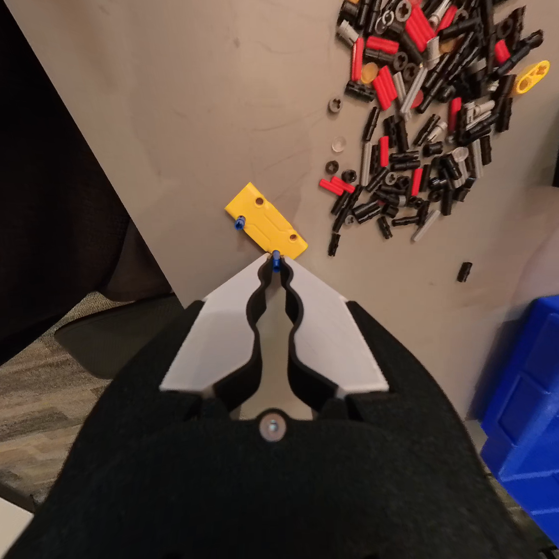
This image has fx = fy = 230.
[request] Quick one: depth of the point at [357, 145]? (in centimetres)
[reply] Somewhere near 14.0 cm.
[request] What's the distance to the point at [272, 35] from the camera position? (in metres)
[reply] Somewhere near 0.116 m.
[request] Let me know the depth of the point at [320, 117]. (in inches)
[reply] It's 5.2 in away.
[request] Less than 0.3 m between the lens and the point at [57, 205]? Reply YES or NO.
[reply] YES
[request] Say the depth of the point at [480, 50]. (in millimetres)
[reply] It's about 119 mm away.
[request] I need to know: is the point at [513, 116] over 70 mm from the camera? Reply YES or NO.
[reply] YES
